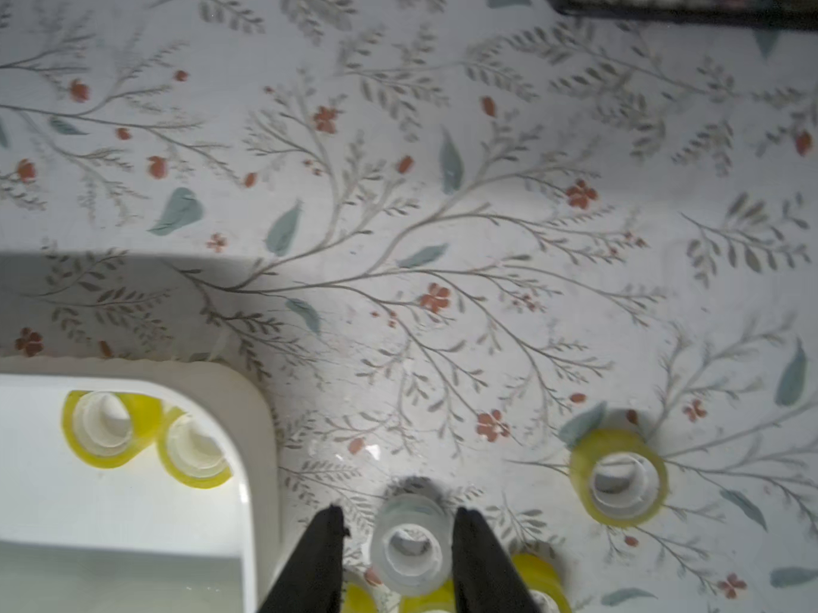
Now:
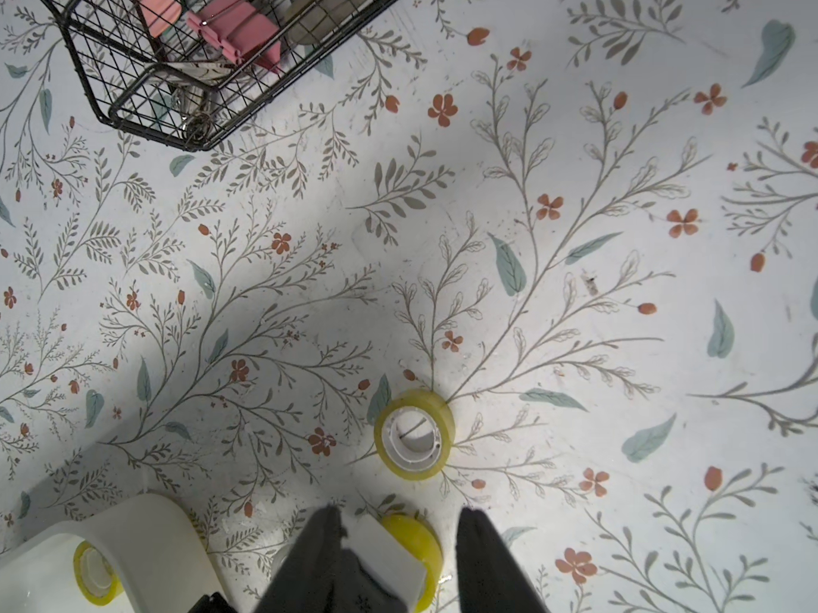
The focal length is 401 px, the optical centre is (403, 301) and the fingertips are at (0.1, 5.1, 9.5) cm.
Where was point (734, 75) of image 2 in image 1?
out of view
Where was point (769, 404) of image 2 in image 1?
out of view
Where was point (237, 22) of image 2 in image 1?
out of view
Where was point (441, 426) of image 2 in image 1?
[662, 486]
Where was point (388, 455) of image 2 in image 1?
[590, 486]
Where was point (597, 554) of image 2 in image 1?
out of view
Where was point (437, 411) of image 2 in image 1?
[661, 471]
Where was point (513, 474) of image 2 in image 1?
[668, 548]
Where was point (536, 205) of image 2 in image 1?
out of view
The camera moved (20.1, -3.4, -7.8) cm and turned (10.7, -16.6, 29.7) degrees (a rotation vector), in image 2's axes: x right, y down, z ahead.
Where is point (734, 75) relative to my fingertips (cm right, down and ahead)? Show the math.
Same point in image 1: out of view, so can't triangulate
Depth by eye: about 18.8 cm
Right of the camera: about 15.7 cm
Down from the camera: about -9.9 cm
Offset = (right, down, depth) - fingertips = (15.7, -9.9, 18.8) - (0.1, 5.1, 9.5) = (15.6, -15.0, 9.3) cm
Would the fingertips close on that exact spot? no
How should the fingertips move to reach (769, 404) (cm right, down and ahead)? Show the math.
Same point in image 1: out of view, so can't triangulate
Depth by eye: about 19.2 cm
Right of the camera: about 17.6 cm
Down from the camera: about 4.7 cm
Offset = (right, down, depth) - fingertips = (17.6, 4.7, 19.2) - (0.1, 5.1, 9.5) = (17.5, -0.4, 9.7) cm
Would the fingertips close on that exact spot? no
